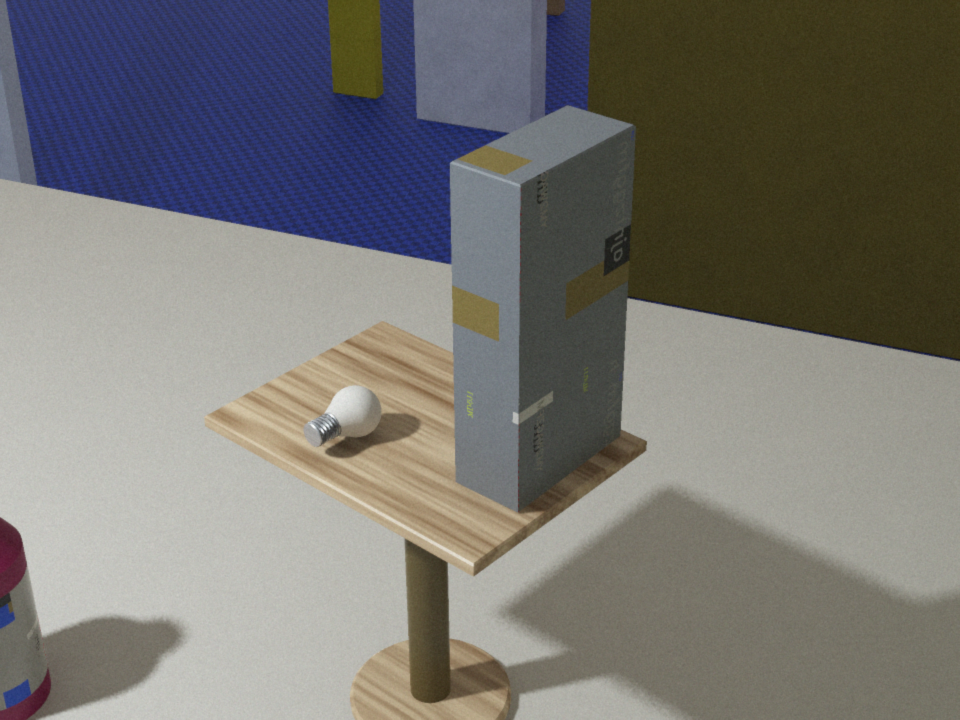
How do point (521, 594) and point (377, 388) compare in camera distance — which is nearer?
point (377, 388)

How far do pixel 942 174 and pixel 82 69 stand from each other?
7.292ft

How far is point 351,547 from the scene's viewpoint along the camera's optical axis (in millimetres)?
1038

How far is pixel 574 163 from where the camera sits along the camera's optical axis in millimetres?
683

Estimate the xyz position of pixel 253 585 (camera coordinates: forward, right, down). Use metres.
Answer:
(1.004, -0.149, 0.148)

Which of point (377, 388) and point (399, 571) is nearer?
point (377, 388)

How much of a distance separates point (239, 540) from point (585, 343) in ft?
1.29

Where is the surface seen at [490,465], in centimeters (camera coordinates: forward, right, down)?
(74.5, 0.5, 5.1)

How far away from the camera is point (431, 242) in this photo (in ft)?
9.72

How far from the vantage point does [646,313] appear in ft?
4.29

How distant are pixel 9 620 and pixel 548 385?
0.35 m

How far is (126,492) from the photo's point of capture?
1.09m

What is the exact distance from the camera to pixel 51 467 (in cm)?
112.0

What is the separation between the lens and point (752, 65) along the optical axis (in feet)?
8.08

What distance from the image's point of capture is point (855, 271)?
256.9 cm

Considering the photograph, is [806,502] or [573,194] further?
[806,502]

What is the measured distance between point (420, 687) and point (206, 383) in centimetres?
41.0
